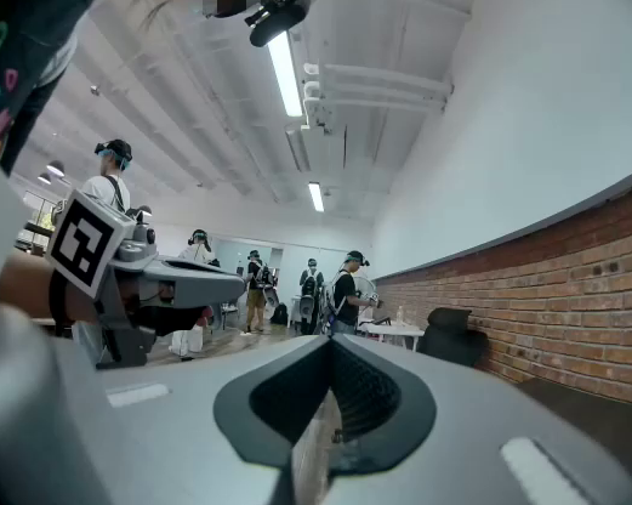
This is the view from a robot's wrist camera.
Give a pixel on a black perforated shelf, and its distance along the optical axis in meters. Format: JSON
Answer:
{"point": null, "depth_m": null}
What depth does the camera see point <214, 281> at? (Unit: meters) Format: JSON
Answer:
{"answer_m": 0.16}
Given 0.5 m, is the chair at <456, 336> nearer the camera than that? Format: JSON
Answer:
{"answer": false}
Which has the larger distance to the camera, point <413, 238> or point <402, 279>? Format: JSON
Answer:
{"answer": "point <402, 279>"}
